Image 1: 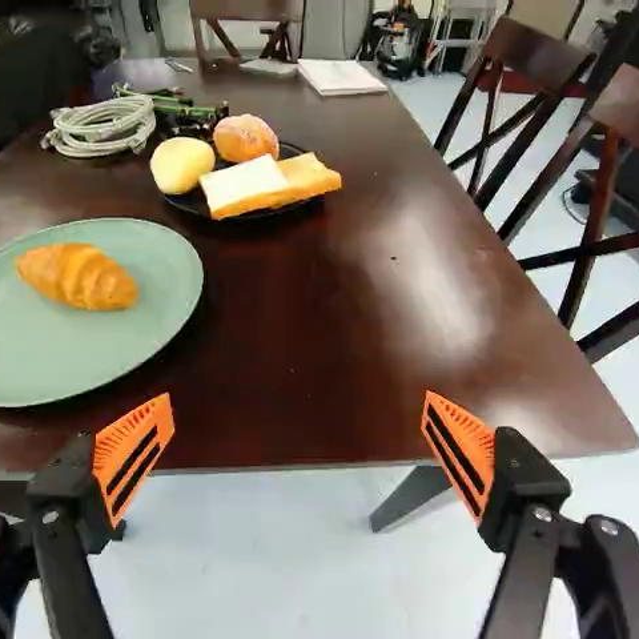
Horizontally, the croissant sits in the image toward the left.
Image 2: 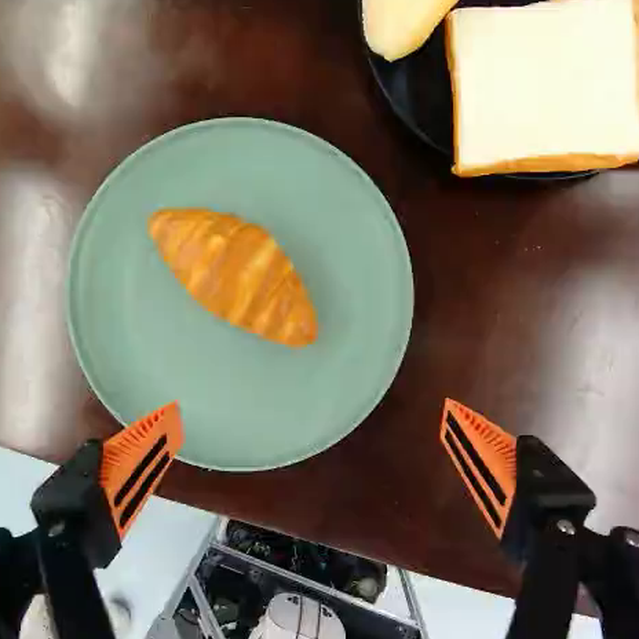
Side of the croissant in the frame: left.
